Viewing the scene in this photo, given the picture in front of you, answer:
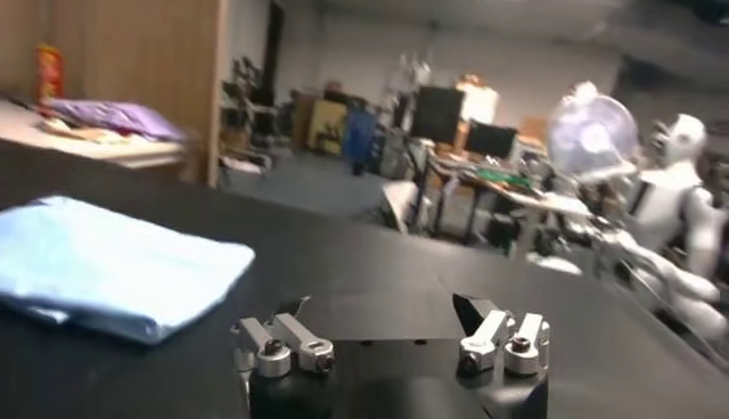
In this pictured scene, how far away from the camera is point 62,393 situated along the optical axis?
0.251m

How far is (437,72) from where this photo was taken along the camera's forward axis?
5.892 m

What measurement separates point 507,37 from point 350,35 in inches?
95.31

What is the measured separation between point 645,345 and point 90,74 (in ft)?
6.509

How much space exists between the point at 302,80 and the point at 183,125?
16.016 ft

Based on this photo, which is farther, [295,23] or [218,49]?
[295,23]

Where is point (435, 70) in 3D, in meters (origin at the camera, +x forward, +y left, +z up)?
(5.888, -1.090, 2.296)

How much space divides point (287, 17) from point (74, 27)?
5.098 m

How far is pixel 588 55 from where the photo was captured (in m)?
5.540

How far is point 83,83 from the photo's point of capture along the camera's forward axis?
152.8cm

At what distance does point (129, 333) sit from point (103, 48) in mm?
1667

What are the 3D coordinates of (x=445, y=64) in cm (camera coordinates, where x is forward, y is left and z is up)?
(585.1, -124.4, 237.3)

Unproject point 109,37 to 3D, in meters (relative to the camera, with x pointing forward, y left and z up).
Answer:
(1.507, 1.043, 0.727)

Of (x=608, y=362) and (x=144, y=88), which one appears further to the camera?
(x=144, y=88)

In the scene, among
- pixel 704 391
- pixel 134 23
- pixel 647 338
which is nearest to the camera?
pixel 704 391

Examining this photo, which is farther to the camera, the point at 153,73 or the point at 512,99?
the point at 512,99

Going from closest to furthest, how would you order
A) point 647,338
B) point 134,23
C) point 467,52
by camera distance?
point 647,338, point 134,23, point 467,52

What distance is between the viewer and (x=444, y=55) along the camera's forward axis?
5.824 metres

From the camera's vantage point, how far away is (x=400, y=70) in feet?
19.528

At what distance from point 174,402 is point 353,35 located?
6428 millimetres

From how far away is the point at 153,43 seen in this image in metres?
1.507

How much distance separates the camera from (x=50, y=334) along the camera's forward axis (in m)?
0.305

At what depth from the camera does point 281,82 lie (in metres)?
6.123
